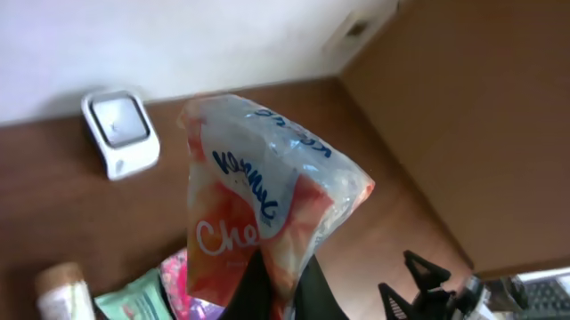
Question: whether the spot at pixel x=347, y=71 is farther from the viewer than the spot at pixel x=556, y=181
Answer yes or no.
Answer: Yes

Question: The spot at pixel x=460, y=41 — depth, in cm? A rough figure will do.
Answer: About 74 cm

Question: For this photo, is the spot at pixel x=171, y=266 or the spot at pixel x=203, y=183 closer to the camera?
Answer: The spot at pixel x=203, y=183

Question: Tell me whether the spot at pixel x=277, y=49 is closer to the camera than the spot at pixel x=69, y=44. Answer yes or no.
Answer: No

